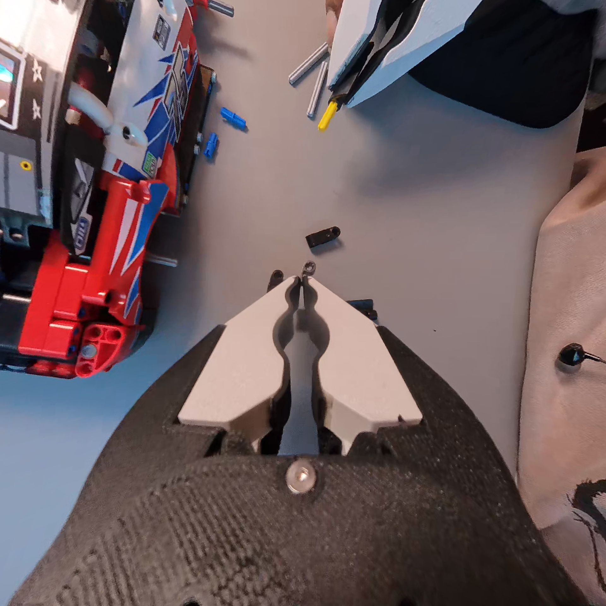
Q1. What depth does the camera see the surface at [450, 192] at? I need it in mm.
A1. 201 mm.

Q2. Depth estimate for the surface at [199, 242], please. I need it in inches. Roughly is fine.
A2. 6 in.

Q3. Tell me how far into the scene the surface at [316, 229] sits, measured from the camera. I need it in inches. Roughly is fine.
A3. 7 in.

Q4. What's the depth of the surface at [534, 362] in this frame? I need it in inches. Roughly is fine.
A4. 8 in.

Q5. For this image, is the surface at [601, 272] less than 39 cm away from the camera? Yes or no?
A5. Yes.

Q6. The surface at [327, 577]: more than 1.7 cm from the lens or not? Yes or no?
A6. Yes.

